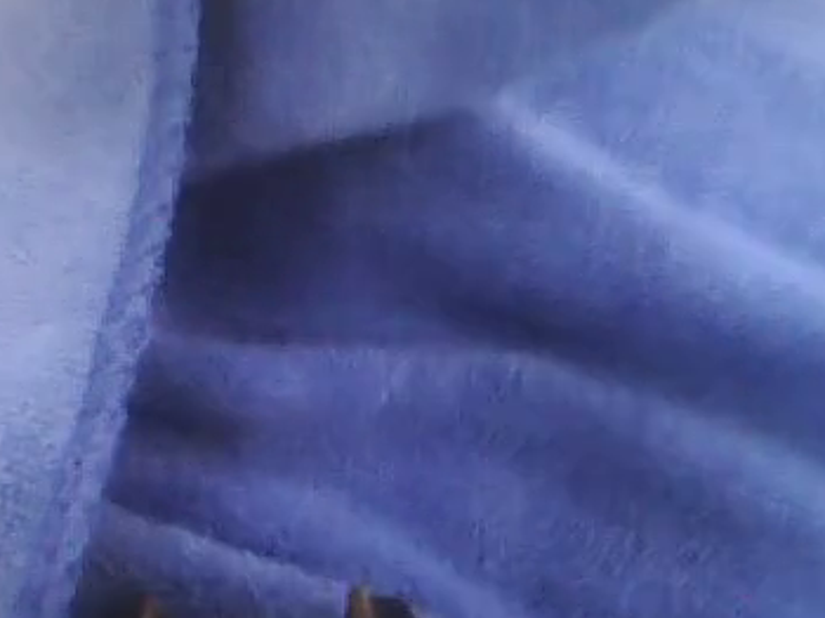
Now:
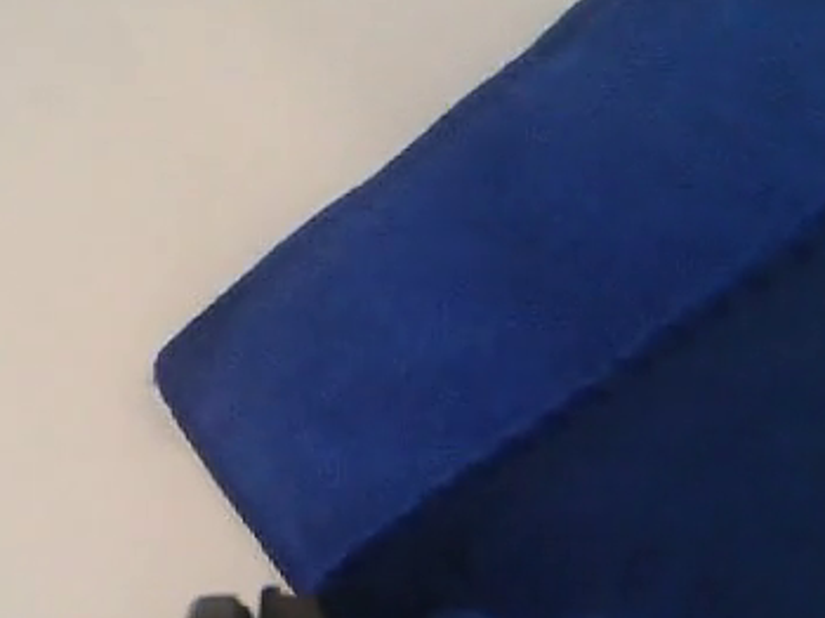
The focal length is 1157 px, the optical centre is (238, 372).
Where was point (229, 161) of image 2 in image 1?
out of view
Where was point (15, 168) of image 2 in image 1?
out of view
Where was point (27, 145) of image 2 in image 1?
out of view
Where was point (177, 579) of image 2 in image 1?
out of view
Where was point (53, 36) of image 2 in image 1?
out of view
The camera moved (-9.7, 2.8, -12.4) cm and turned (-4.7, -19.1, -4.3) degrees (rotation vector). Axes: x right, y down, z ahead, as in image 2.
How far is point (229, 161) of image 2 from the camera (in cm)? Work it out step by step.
Match in image 1: out of view, so can't triangulate
Estimated depth ≈ 36.3 cm
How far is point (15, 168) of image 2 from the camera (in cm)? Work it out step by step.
Match in image 1: out of view, so can't triangulate
Estimated depth ≈ 39.5 cm
